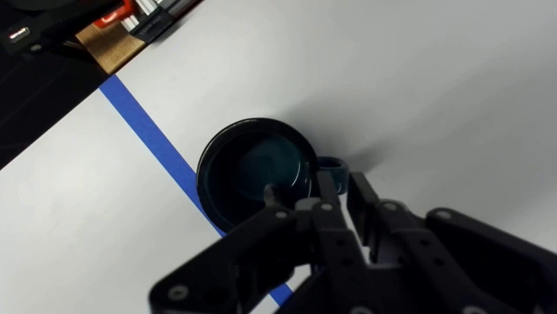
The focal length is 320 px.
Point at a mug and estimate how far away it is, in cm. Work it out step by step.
Position in the image: (258, 154)
Opposite edges: (196, 188), (313, 149)
Size in pixels = √((313 − 196)² + (188 − 149)²) = 123 px
Actual size ≈ 10.7 cm
Depth = focal length × actual size / size in pixels = 320 × 10.7 / 123 = 27.8 cm
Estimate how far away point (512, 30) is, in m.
0.329
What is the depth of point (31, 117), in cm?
111.0
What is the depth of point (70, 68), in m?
1.104
